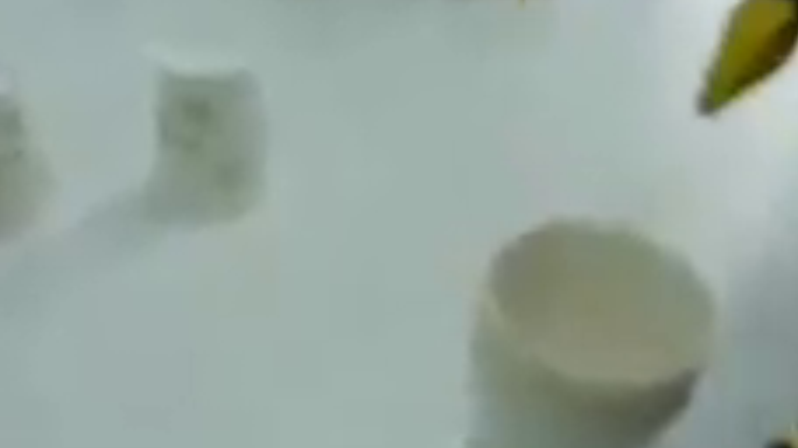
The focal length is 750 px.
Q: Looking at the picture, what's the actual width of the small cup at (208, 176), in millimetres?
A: Maybe 58 mm.
